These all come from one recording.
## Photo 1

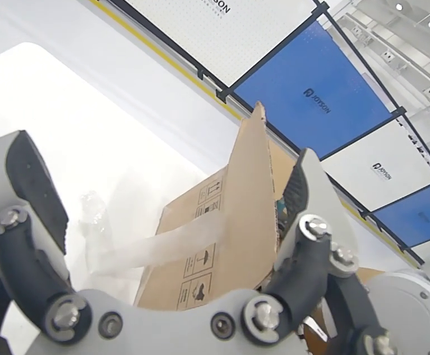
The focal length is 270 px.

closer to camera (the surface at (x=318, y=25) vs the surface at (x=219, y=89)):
The surface at (x=318, y=25).
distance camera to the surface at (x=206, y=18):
2.11 meters.
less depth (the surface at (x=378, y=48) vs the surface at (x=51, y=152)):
The surface at (x=51, y=152).
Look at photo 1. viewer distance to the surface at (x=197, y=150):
1.90 meters.
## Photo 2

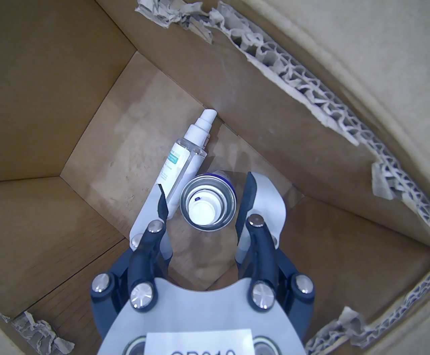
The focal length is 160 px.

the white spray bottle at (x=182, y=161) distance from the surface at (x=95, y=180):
0.16 meters.
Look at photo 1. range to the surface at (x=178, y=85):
2.16 meters.
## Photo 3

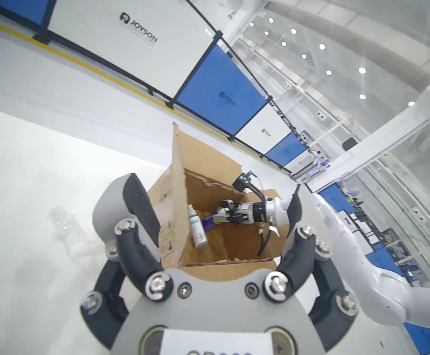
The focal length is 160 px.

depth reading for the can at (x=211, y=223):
0.53 meters.
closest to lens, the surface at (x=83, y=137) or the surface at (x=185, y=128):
The surface at (x=83, y=137).
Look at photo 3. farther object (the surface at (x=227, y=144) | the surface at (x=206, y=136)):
The surface at (x=227, y=144).
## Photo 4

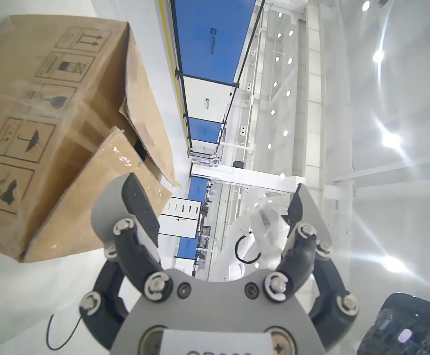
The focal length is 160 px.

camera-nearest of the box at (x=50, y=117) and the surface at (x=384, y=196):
The box at (x=50, y=117).
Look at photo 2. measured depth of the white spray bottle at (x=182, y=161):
0.18 meters.
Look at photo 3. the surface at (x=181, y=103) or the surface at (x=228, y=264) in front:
The surface at (x=228, y=264).
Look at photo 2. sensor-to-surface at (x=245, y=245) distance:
0.08 meters.
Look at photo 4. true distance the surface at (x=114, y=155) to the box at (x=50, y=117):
0.05 meters.
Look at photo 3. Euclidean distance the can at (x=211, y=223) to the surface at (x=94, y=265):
0.31 meters.
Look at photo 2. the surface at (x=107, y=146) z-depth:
0.23 meters.
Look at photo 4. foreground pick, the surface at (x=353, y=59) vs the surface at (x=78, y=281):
The surface at (x=78, y=281).
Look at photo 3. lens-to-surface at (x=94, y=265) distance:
0.30 meters.
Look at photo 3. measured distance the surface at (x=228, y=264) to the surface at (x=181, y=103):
2.63 meters.
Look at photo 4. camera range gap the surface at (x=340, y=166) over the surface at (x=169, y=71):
3.51 meters.
